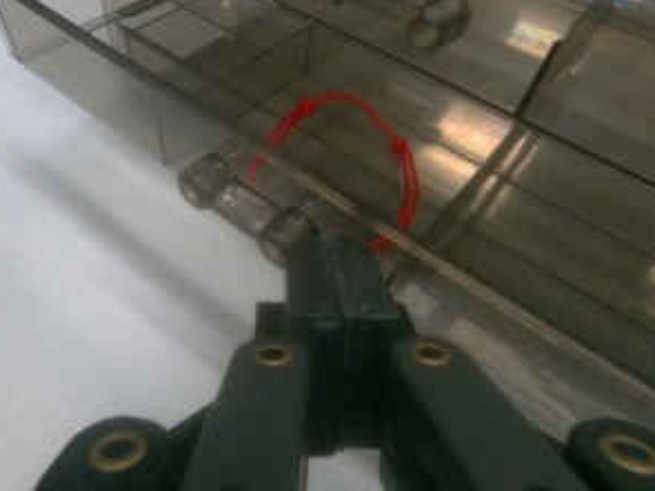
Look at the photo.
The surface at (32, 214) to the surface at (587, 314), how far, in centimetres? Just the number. 19.1
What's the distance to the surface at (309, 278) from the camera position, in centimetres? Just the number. 8.6
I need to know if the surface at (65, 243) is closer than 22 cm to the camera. Yes
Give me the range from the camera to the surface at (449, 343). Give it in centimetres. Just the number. 7.4
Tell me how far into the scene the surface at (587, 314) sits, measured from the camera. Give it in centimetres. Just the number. 16.2
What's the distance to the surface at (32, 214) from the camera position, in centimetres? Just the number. 16.3
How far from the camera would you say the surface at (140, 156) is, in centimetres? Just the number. 18.7
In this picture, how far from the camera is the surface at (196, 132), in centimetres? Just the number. 11.1
